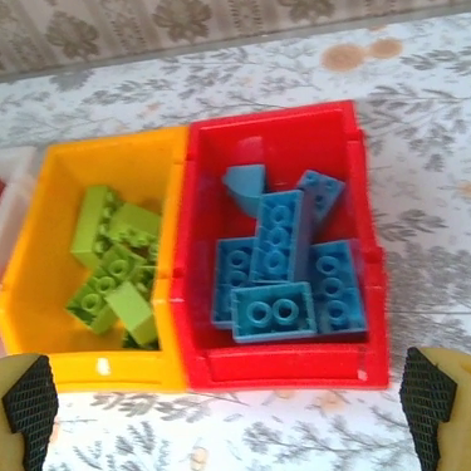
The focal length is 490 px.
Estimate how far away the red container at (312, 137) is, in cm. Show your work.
Actual size ≈ 18.1 cm
Edges: (272, 112), (282, 387)
Size in pixels = sqrt((282 - 272)^2 + (387 - 112)^2) = 275 px
Distance = focal length * actual size / size in pixels = 490 * 18.1 / 275 = 32.3 cm
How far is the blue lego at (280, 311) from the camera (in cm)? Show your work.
Actual size ≈ 5.0 cm
Edges: (232, 317), (313, 308)
Size in pixels = sqrt((313 - 232)^2 + (317 - 308)^2) = 81 px
Distance = focal length * actual size / size in pixels = 490 * 5.0 / 81 = 30.2 cm
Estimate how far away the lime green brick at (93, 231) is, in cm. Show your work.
Actual size ≈ 6.6 cm
Edges: (85, 264), (106, 186)
Size in pixels = sqrt((106 - 85)^2 + (264 - 186)^2) = 81 px
Distance = focal length * actual size / size in pixels = 490 * 6.6 / 81 = 39.9 cm
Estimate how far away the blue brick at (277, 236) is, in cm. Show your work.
Actual size ≈ 3.7 cm
Edges: (256, 234), (309, 240)
Size in pixels = sqrt((309 - 256)^2 + (240 - 234)^2) = 53 px
Distance = focal length * actual size / size in pixels = 490 * 3.7 / 53 = 34.2 cm
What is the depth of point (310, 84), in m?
0.466
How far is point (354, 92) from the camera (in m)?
0.446
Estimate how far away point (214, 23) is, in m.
0.552
